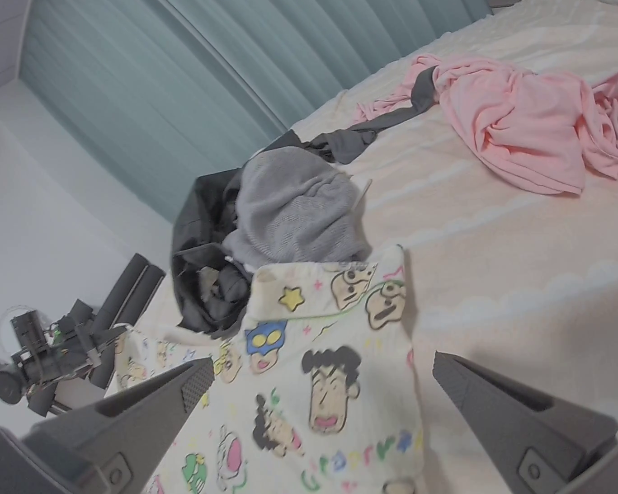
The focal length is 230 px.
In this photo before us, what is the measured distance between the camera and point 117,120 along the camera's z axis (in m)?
1.404

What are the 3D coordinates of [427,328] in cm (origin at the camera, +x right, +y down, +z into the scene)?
(7.8, 5.4, 13.8)

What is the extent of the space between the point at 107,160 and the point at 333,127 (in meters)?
2.278

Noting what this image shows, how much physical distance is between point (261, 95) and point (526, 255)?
1.467m

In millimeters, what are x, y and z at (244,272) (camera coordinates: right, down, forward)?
(-79, 31, 280)

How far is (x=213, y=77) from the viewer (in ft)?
3.807

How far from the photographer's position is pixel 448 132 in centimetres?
25.3

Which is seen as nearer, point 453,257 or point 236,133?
point 453,257

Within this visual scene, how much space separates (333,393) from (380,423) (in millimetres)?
41

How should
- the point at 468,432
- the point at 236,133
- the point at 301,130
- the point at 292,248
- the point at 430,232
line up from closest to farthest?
the point at 468,432 < the point at 430,232 < the point at 292,248 < the point at 301,130 < the point at 236,133

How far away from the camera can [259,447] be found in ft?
0.510

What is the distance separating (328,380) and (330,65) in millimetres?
1371

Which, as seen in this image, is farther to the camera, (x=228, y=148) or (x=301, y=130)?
(x=228, y=148)

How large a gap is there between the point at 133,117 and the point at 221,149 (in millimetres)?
785

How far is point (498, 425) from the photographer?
0.046 m

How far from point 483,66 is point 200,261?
0.417 metres

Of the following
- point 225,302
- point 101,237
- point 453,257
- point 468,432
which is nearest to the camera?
point 468,432

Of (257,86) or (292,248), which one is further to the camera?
(257,86)

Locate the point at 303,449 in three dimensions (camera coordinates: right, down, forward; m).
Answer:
(-0.005, 0.143, 0.134)

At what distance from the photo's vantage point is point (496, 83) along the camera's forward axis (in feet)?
0.477

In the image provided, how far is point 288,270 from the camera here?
0.214 meters

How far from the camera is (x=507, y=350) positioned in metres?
0.097

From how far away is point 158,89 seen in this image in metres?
1.225
